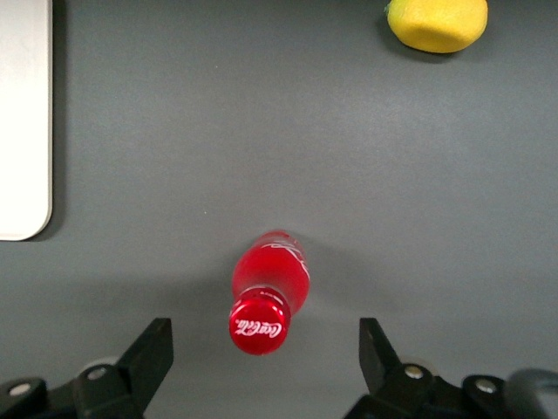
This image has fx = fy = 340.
### Work out how far the spot at (534, 158) is from the camera's viewpoint. Reply in plain English.
32.6 centimeters from the camera.

### What's the depth to the spot at (15, 76)? Reply in plain English.
The camera is 33.2 centimeters from the spot at (15, 76).

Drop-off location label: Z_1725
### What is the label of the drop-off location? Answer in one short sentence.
The drop-off location label is Z_1725.

### For the log: distance between the bottle at (260, 326) and the spot at (534, 158)? Reply in plain English.
They're about 32.9 centimeters apart.

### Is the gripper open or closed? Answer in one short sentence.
The gripper is open.

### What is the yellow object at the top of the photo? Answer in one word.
Lemon

### For this image, determine the depth of the bottle at (260, 326). Reply in plain English.
Somewhere near 14.7 centimeters.

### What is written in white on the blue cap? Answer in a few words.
The cap is red, not blue.

